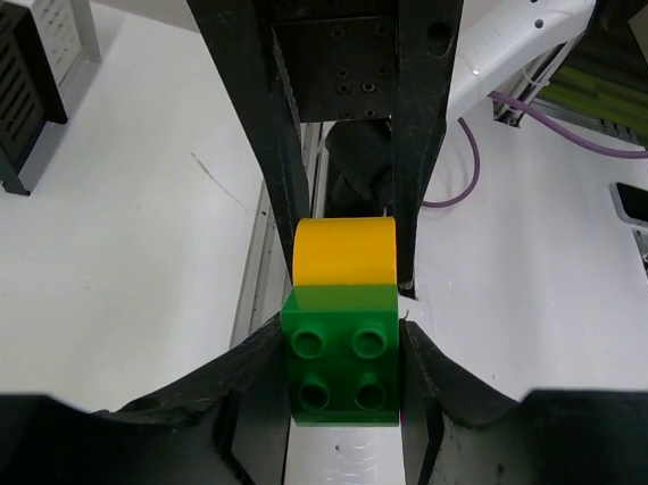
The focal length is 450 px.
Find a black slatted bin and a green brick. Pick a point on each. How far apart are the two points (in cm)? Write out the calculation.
Black slatted bin: at (31, 102), depth: about 42.4 cm
Green brick: at (339, 328), depth: about 12.3 cm
Offset across the image: about 36.2 cm
Depth offset = 42.4 - 12.3 = 30.1 cm
Straight-line distance = sqrt(offset across the image^2 + depth offset^2) = sqrt(36.2^2 + 30.1^2) = 47.1 cm
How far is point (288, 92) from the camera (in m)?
0.159
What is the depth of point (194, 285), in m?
0.444
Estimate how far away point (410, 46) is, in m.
0.128
